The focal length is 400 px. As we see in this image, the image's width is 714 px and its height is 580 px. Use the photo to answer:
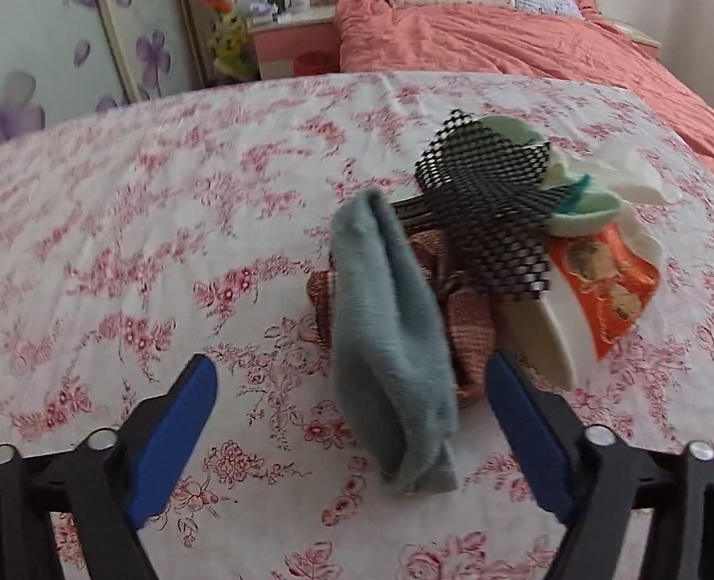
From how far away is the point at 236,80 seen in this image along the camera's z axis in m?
1.905

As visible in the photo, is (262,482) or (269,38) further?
(269,38)

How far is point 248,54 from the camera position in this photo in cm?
180.3

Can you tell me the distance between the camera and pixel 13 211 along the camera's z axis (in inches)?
11.36

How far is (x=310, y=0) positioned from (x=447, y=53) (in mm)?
1134

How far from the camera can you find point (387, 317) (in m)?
0.124

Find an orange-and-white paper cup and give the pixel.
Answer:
(598, 297)

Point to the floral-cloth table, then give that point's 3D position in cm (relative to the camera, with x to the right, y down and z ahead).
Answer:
(97, 233), at (-19.9, -3.9, 25.4)

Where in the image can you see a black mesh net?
(489, 200)

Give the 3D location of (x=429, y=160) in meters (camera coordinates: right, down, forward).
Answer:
(0.045, -0.078, 0.230)

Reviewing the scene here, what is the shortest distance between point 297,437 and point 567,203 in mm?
158

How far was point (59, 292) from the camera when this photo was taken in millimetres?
219

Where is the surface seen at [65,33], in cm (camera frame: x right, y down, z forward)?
(-96.6, -81.4, 82.3)

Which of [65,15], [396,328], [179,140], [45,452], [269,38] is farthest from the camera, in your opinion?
[269,38]

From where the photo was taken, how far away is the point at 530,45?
3.954 feet

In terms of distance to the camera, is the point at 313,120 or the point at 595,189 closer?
the point at 595,189

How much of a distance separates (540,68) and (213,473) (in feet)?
4.570

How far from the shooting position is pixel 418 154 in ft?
0.945

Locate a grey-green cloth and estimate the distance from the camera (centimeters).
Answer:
(392, 341), 12.1 centimeters

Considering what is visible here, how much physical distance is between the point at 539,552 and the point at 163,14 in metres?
2.210

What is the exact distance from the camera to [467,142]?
0.227 meters
